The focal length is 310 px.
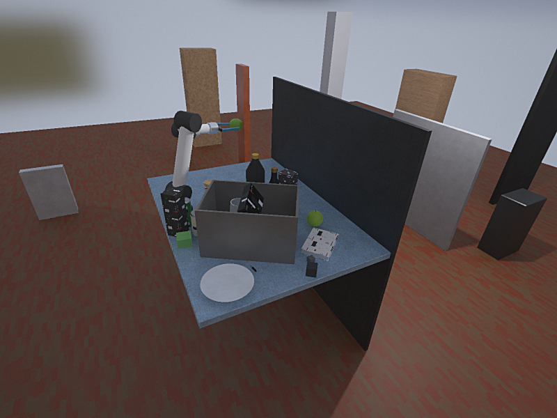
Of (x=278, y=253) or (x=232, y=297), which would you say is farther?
(x=278, y=253)

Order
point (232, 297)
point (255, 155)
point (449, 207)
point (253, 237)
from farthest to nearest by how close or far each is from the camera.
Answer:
1. point (449, 207)
2. point (255, 155)
3. point (253, 237)
4. point (232, 297)

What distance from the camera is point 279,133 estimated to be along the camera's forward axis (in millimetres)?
1996

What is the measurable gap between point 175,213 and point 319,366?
1038mm

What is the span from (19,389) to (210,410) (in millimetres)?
887

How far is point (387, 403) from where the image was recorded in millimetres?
1433

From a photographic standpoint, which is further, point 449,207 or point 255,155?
point 449,207

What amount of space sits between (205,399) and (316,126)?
4.626 feet

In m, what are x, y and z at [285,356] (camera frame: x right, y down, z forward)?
(0.038, 0.762, 1.617)

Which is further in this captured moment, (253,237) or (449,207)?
(449,207)

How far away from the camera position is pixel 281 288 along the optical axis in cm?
112.8

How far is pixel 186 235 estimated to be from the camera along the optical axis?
1310 mm

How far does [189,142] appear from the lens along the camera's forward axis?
1395 mm

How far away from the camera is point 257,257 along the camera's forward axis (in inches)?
48.62

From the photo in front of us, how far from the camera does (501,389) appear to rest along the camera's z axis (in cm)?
150.6

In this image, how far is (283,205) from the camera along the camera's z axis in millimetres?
1395

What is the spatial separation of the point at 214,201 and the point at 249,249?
0.31m

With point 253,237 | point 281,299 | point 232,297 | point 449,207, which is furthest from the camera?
point 449,207

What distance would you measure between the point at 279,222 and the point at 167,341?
103.2 cm

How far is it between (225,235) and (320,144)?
0.74 metres

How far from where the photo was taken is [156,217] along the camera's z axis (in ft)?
8.78

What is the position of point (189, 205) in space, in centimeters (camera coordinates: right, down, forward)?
(-39.2, -1.7, 138.0)

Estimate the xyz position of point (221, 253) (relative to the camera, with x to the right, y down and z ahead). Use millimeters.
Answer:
(-225, 178, 1239)
